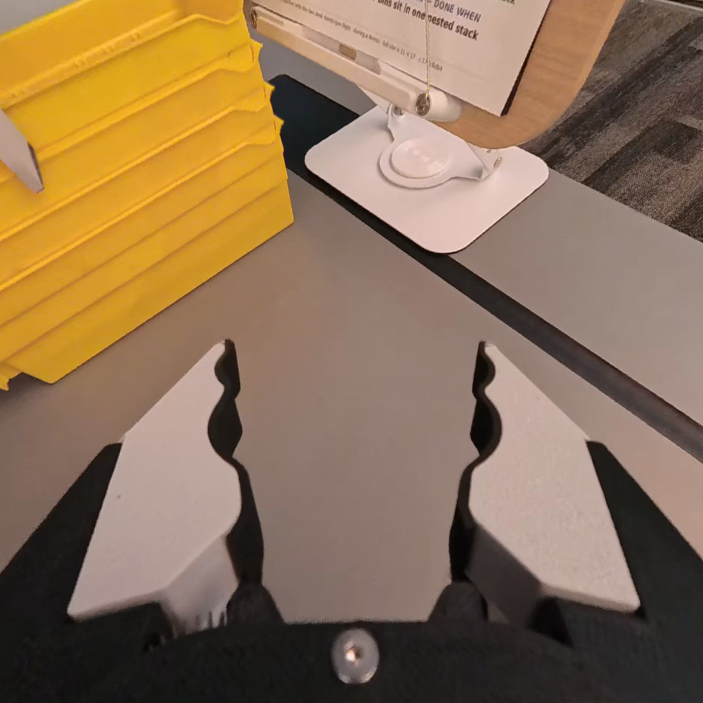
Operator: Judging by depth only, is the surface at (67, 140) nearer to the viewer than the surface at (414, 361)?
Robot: yes
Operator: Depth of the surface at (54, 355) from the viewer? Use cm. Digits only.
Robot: 33.7
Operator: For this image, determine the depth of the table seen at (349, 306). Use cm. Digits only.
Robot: 36.2
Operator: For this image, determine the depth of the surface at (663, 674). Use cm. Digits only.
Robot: 4.9
